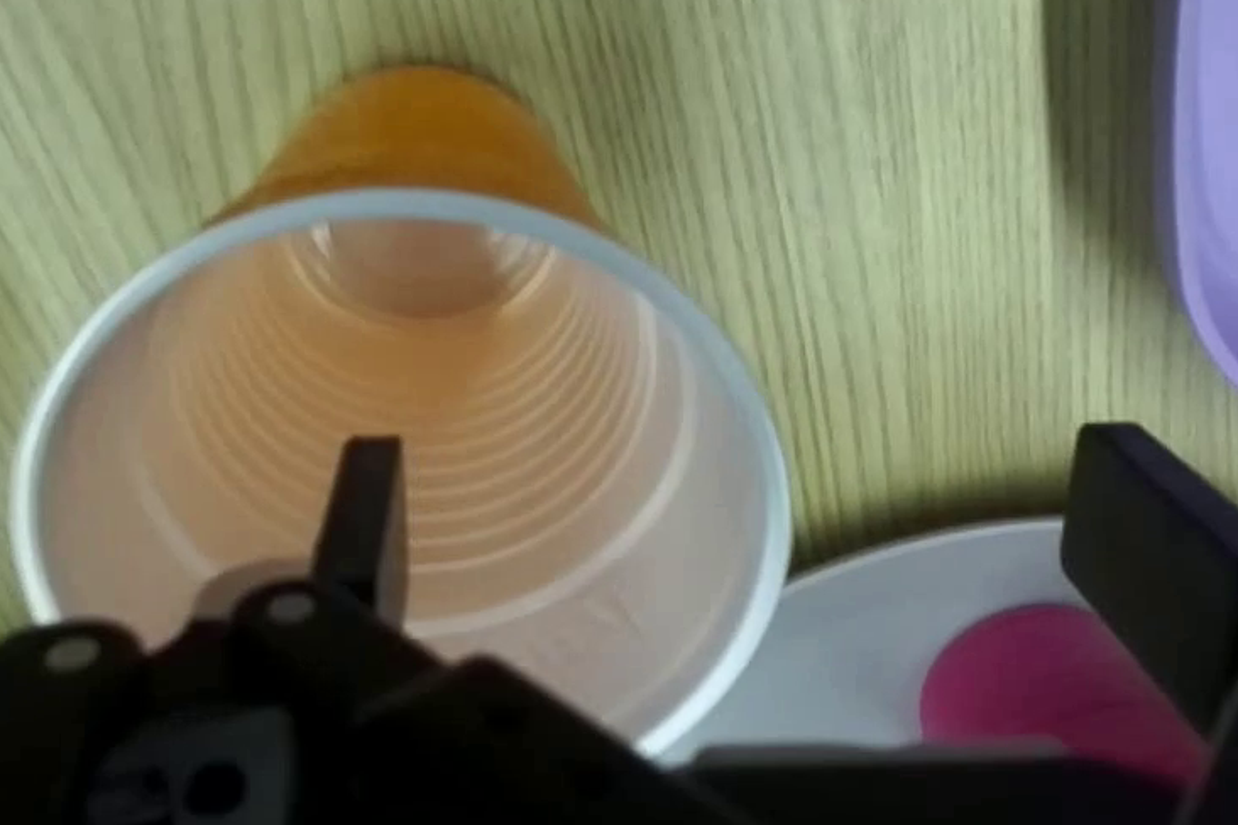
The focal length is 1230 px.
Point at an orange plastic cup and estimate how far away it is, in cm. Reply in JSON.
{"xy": [406, 298], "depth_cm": 25.9}
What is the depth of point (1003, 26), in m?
0.242
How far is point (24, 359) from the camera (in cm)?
26.6
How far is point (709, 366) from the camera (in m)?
0.146
